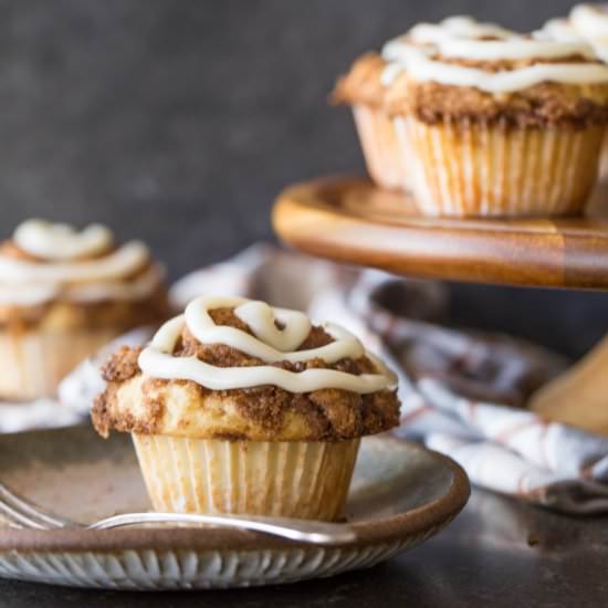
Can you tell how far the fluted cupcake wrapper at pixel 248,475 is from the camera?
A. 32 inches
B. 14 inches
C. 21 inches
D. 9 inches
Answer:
C
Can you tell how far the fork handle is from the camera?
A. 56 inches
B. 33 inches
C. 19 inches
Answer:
C
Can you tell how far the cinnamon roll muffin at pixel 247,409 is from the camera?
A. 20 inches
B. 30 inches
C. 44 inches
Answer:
A
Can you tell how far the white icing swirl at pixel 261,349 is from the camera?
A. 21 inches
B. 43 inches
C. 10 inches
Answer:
A
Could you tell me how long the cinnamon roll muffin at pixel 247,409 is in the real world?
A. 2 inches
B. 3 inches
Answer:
B
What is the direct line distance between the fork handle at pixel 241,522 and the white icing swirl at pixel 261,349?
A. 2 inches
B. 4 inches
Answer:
A
